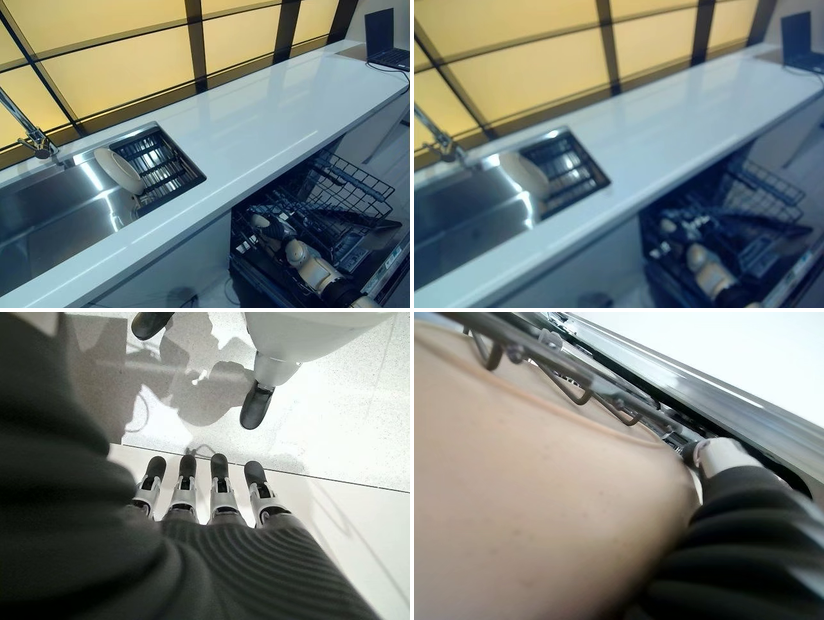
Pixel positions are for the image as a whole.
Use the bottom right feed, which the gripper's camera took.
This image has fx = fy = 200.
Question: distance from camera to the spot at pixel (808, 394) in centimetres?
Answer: The camera is 11.2 centimeters from the spot at pixel (808, 394).

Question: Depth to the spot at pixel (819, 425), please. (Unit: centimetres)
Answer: It's 10.9 centimeters away.

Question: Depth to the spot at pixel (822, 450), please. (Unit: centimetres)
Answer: Its depth is about 11.1 centimeters.

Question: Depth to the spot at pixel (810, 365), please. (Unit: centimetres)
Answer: Roughly 11.2 centimeters from the viewpoint.

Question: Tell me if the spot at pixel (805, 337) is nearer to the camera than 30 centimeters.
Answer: yes

